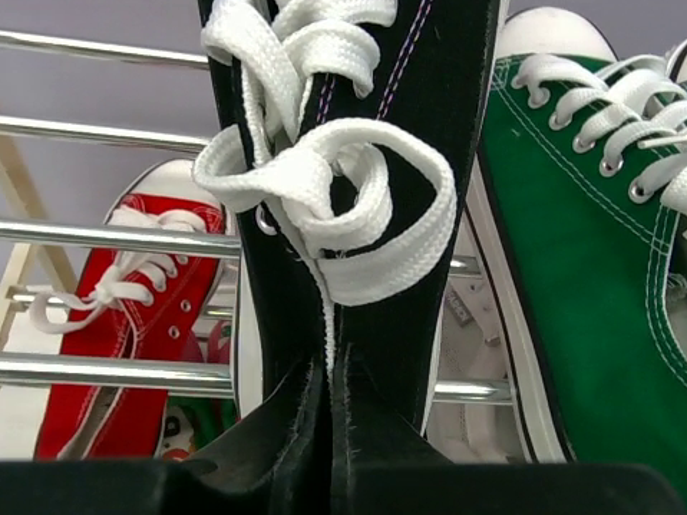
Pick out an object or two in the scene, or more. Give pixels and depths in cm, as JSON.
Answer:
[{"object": "green sneakers", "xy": [595, 264], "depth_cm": 19.0}, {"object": "black sneaker", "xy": [372, 108], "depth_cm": 12.1}]

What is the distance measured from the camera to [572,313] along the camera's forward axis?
7.35 inches

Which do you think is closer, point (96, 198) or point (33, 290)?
point (33, 290)

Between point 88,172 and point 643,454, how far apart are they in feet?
1.40

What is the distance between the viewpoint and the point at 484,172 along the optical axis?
0.24 meters

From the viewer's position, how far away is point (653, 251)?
0.18 m

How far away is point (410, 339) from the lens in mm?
139

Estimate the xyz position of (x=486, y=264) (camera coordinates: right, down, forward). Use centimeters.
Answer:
(5.8, 0.3, 22.7)

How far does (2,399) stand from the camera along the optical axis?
517 mm

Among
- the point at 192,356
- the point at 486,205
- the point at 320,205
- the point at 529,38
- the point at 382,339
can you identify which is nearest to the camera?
the point at 320,205

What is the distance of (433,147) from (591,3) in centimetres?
32.6

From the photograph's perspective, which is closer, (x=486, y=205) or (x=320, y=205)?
(x=320, y=205)

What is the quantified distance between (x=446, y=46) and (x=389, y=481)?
106mm

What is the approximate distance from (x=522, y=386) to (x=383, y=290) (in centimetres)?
9.6

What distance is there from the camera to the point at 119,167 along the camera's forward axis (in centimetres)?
44.7

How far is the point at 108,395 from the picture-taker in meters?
0.29

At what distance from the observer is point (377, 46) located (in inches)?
4.67

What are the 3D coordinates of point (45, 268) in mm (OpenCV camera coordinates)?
(-214, 8, 408)
